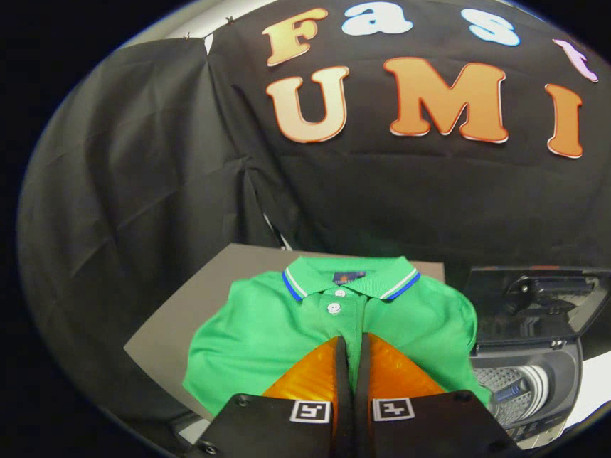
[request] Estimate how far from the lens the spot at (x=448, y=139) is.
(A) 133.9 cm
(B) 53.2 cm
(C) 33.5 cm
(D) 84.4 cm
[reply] (B) 53.2 cm
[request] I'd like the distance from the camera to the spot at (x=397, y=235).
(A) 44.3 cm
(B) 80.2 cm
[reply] (B) 80.2 cm
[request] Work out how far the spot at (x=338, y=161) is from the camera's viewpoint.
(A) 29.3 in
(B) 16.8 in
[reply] (A) 29.3 in
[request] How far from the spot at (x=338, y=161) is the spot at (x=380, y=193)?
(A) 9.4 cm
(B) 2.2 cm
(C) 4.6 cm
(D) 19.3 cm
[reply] (D) 19.3 cm
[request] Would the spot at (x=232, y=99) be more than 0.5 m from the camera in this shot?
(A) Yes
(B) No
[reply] (A) Yes
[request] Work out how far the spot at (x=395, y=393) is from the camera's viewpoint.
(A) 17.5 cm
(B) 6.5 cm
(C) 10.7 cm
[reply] (B) 6.5 cm
